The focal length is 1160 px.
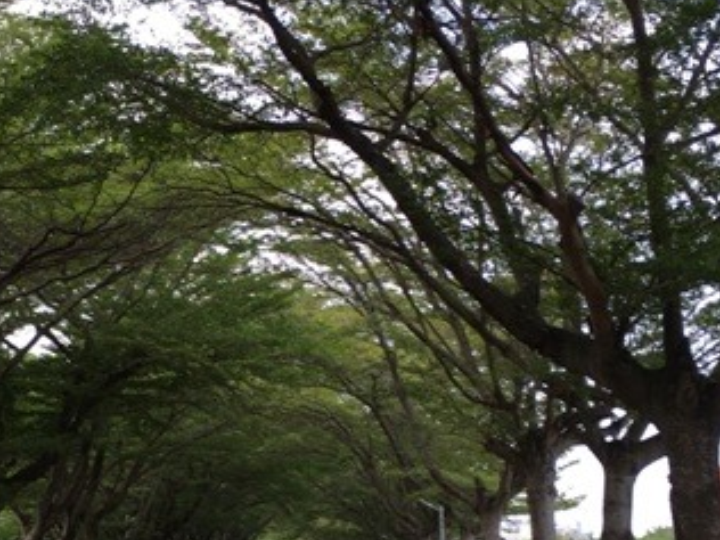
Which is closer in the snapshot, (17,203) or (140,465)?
(17,203)

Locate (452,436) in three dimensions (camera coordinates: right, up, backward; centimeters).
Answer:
(214, -391, -2745)

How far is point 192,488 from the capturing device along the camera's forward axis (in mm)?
46544

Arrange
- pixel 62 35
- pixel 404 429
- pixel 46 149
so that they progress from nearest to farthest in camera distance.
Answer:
pixel 62 35
pixel 46 149
pixel 404 429

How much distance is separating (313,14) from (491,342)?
4811 mm

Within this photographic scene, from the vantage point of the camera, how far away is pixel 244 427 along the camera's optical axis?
1381 inches

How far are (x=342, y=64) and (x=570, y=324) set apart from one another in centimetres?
406

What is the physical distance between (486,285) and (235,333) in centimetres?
1190

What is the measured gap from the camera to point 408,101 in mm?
11429

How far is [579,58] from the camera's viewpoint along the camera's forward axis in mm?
13686

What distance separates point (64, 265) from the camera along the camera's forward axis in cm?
1852

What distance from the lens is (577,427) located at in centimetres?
1653

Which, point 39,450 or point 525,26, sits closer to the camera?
point 525,26

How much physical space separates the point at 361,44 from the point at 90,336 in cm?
1160

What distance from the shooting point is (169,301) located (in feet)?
72.2

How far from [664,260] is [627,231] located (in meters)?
1.70

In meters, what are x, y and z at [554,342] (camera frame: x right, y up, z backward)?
(1.67, -0.65, -10.43)

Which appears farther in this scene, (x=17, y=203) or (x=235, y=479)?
(x=235, y=479)

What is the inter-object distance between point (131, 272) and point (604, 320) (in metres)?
12.2

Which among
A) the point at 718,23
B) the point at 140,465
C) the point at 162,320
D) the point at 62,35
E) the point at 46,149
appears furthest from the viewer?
the point at 140,465

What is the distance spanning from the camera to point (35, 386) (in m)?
21.7

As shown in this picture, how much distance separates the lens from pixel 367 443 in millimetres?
33652

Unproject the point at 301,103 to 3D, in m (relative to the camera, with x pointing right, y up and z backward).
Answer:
(-0.68, 1.86, -13.40)
